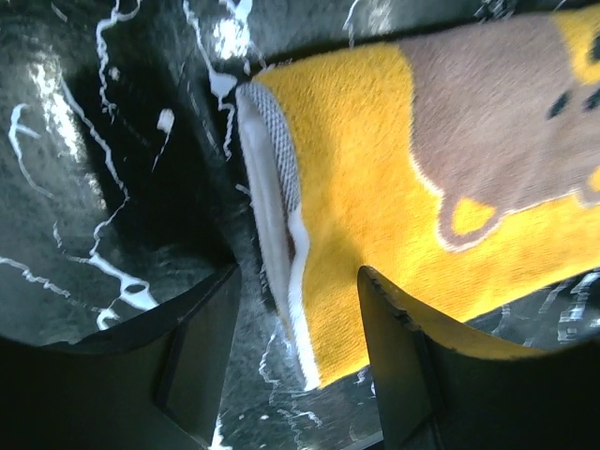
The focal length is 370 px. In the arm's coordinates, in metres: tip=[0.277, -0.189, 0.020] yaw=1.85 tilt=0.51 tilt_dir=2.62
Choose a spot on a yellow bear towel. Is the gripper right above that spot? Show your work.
Yellow bear towel: pixel (432, 159)
Going straight down, the gripper lands at: (296, 275)
Offset right in the picture ≈ 0.049 m
Offset up in the picture ≈ 0.047 m
Picture right, in the arm's axes = (cos(yaw), sin(yaw)) = (cos(1.85), sin(1.85)) = (-0.276, 0.961)
Picture up, in the arm's axes = (-sin(yaw), cos(yaw)) = (-0.961, -0.276)
Move = offset right · picture right + offset up · picture up = 0.049 · (-0.276, 0.961) + 0.047 · (-0.961, -0.276) = (-0.059, 0.034) m
Goal = tip + move = (0.277, -0.189) + (-0.059, 0.034) = (0.218, -0.155) m
Length of the move = √((-0.059)² + 0.034²) = 0.068 m
Lined up (within 0.02 m)? 0.068 ≥ 0.02, so no
